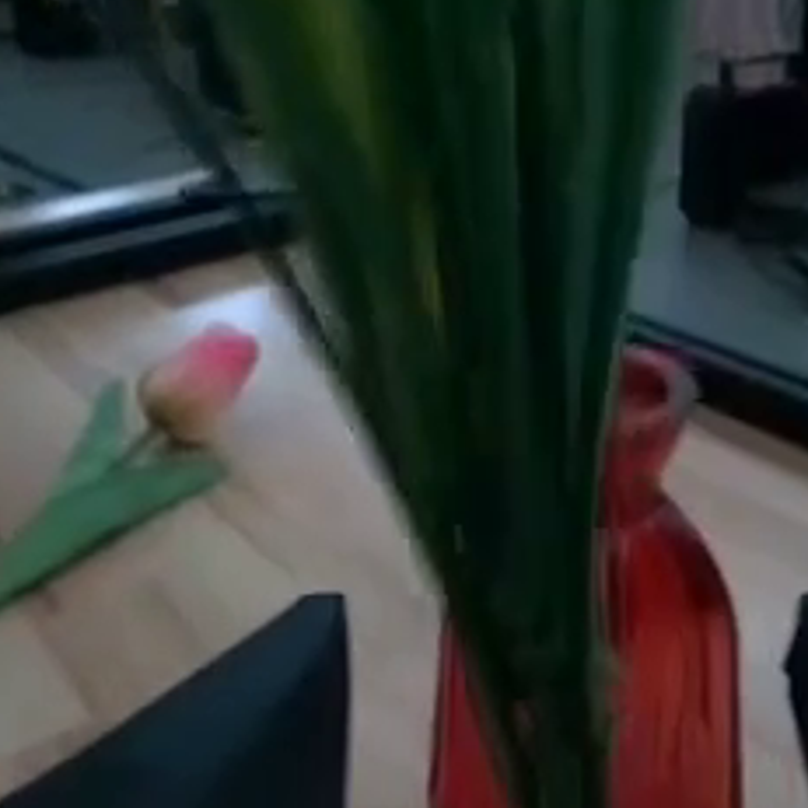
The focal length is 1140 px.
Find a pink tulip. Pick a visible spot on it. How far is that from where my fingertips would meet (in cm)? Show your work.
Where the fingertips would meet: pixel (586, 639), depth ≈ 10.9 cm
Pink tulip: pixel (190, 390), depth ≈ 40.4 cm
Ahead = object depth - fingertip depth = 40.4 - 10.9 = 29.5 cm
Right of the fingertips ≈ -11.2 cm
Down from the fingertips ≈ -3.8 cm
Distance = √(ahead² + right² + down²) = √(29.5² + (-11.2)² + (-3.8)²) = 31.8 cm
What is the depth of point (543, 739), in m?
0.082
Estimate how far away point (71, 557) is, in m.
0.350
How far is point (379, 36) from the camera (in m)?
0.064
